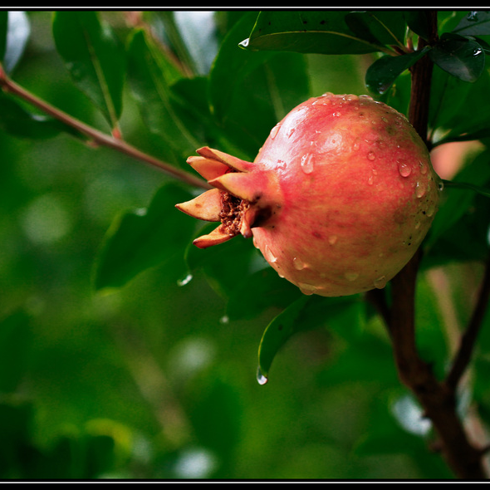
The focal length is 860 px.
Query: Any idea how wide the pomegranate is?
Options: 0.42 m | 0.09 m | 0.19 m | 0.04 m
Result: 0.09 m
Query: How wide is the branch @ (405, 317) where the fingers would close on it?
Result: 0.01 m.
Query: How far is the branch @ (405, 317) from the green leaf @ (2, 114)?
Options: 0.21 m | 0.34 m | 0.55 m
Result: 0.21 m
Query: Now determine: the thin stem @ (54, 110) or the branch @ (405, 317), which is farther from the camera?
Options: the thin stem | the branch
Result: the thin stem
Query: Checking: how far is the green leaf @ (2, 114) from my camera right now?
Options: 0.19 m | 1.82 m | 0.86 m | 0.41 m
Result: 0.41 m
